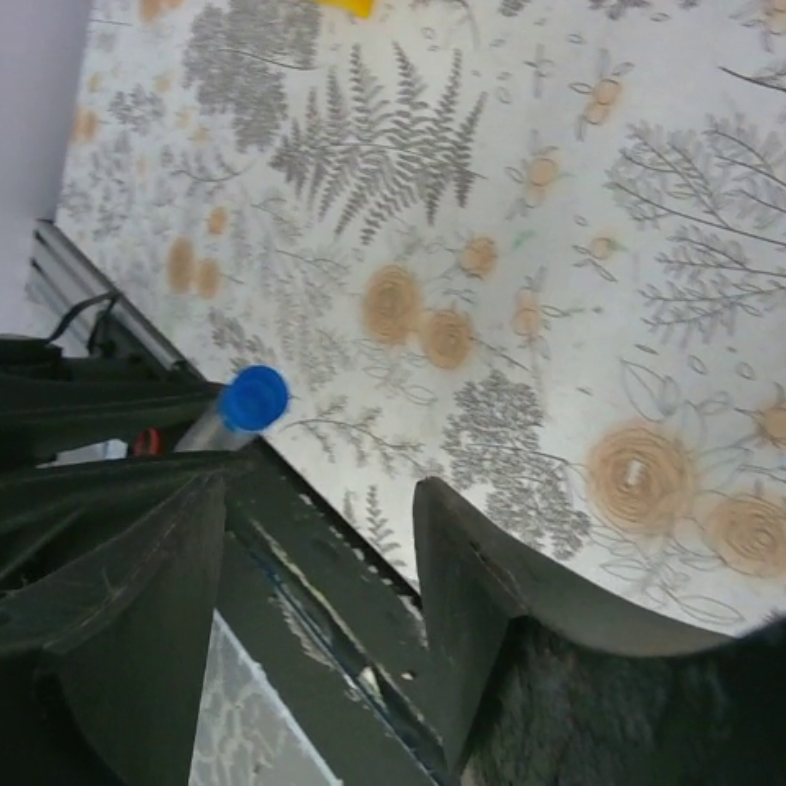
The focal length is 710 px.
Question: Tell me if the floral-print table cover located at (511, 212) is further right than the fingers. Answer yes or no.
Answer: yes

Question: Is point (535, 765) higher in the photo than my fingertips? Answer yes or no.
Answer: no

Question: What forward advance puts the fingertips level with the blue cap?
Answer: around 1.4cm

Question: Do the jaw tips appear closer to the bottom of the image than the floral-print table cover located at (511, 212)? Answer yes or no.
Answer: yes

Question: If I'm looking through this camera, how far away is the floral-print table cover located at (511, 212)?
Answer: around 29.9cm

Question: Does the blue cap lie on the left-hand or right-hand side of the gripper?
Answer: left

